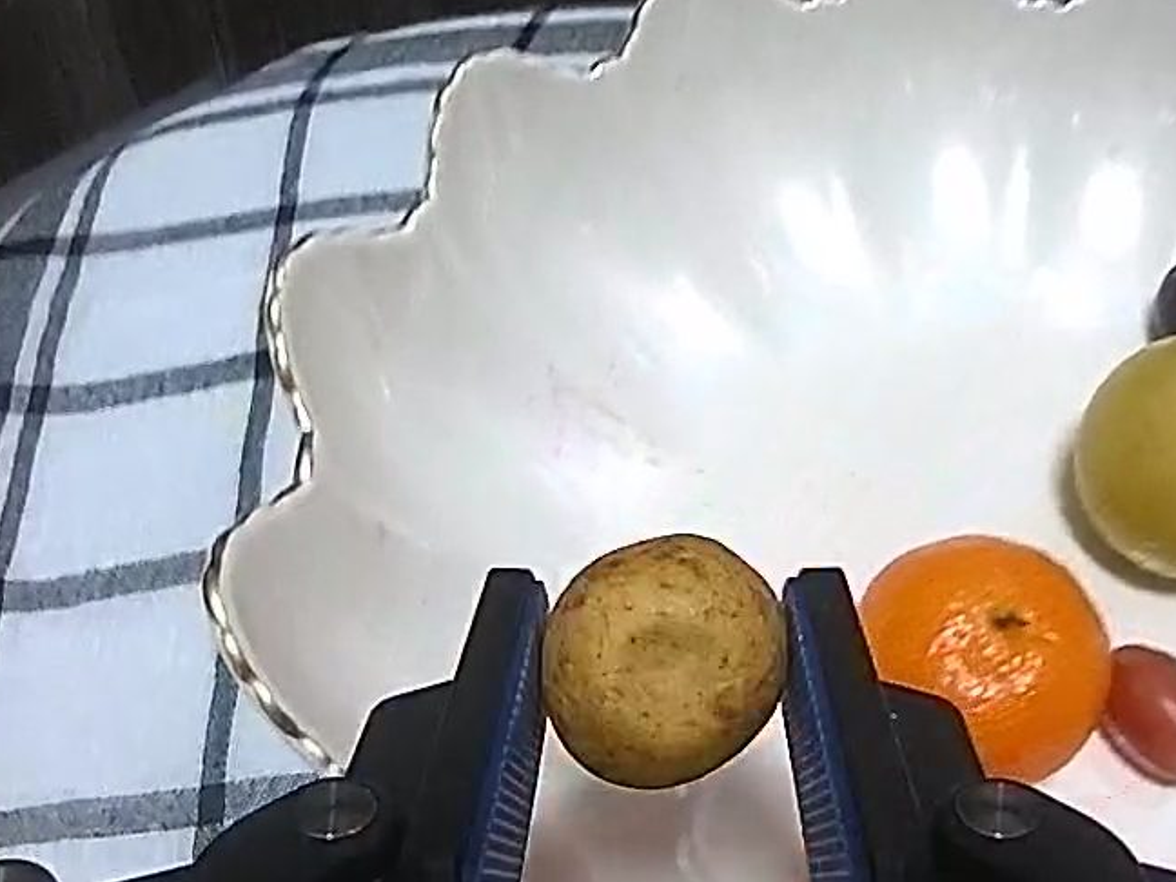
<question>To push the white scalloped bowl located at (801, 284) aside, should the gripper travel along the right or left part of the frame?</question>
<answer>right</answer>
<question>Compared with panning left, does panning the camera right carry more or less chance of the cloth located at (35, 692) blocking the middle of the view?</question>
<answer>less</answer>
